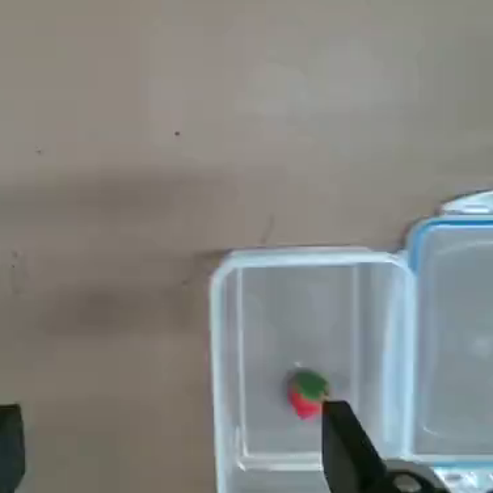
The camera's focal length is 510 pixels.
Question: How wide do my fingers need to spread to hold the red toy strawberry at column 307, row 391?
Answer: 3.3 cm

